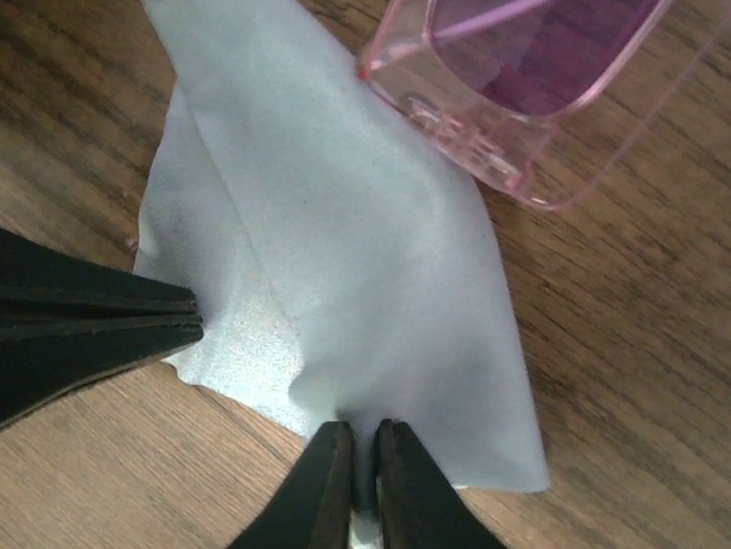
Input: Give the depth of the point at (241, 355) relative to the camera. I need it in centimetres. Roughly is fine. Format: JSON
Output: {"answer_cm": 12}
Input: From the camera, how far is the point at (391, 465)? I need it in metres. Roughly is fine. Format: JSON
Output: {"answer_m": 0.08}
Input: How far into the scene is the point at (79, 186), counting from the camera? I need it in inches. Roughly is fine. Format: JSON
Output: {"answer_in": 5}
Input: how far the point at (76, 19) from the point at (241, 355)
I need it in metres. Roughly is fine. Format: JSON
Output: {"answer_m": 0.09}
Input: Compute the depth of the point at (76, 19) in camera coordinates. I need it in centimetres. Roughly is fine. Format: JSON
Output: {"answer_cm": 11}
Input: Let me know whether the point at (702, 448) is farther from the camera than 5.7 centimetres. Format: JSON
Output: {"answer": true}
